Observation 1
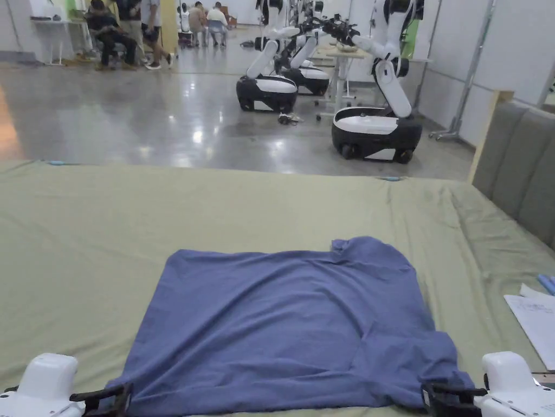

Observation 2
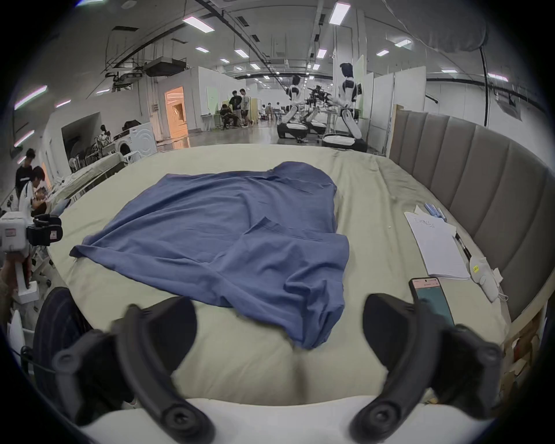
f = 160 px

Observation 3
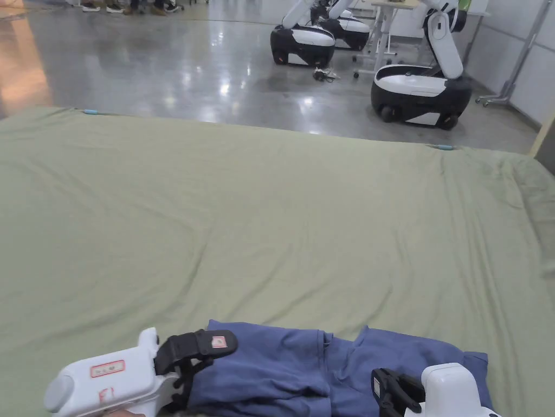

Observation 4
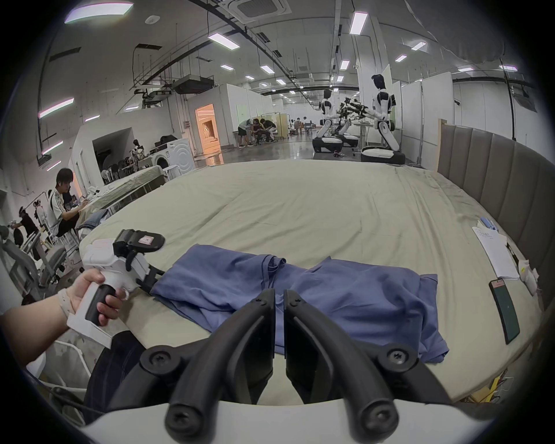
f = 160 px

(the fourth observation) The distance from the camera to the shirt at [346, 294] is 20.4 centimeters.
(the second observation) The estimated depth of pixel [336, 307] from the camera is 15.1 centimeters.
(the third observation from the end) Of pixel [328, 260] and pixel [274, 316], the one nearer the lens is pixel [274, 316].
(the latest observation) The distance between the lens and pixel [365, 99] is 400.9 centimeters.
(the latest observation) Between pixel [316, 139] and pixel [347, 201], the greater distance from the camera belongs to pixel [316, 139].
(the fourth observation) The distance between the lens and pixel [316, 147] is 359.2 centimeters.
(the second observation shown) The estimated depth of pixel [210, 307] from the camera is 19.1 centimeters.
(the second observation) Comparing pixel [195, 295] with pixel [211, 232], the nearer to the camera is pixel [195, 295].
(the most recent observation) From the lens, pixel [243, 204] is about 52.5 centimeters away.
